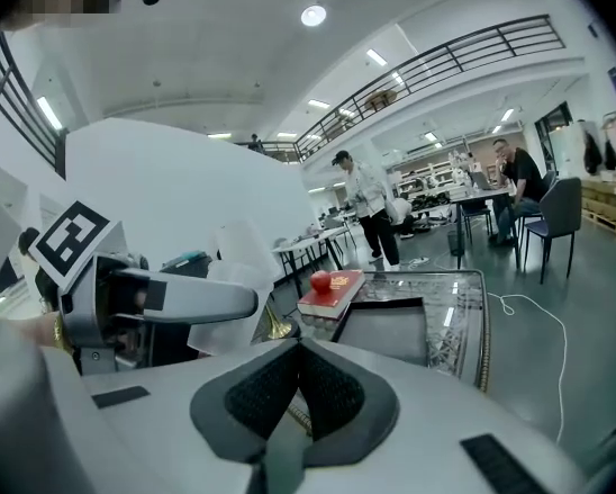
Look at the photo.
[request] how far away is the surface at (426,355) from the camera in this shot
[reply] 0.25 m from the camera.
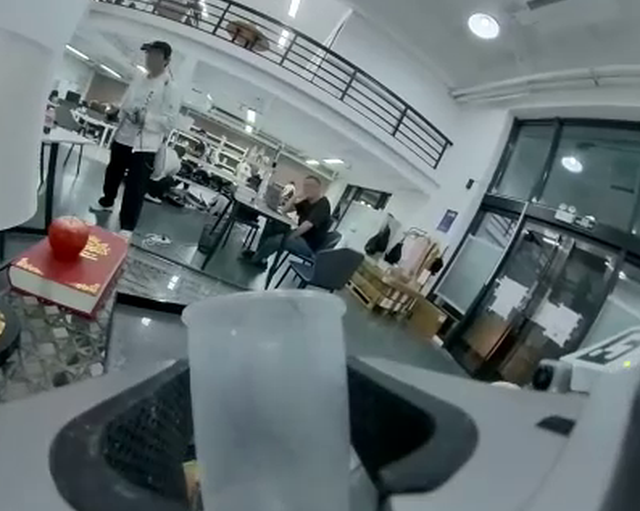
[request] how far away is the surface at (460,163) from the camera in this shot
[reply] 4.65 m from the camera.
